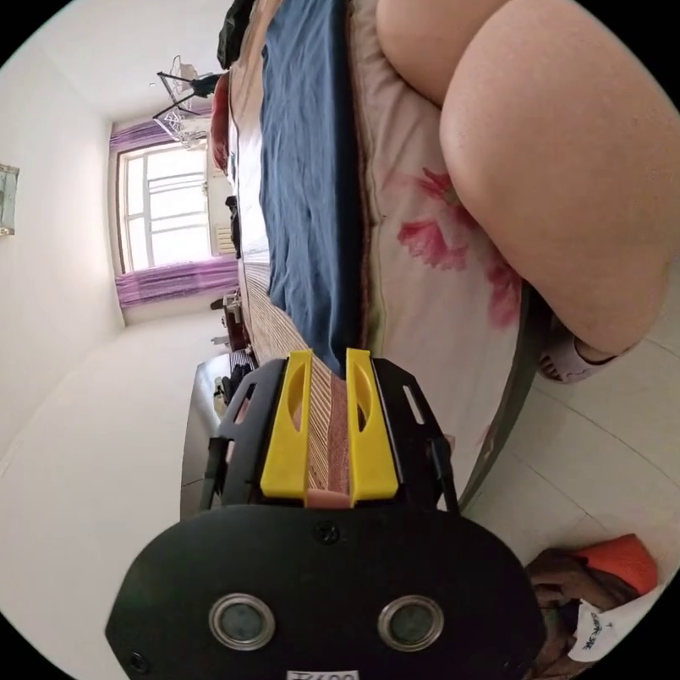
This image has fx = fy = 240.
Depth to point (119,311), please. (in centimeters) 347.3
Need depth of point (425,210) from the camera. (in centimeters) 20.4
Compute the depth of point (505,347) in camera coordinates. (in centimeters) 28.1
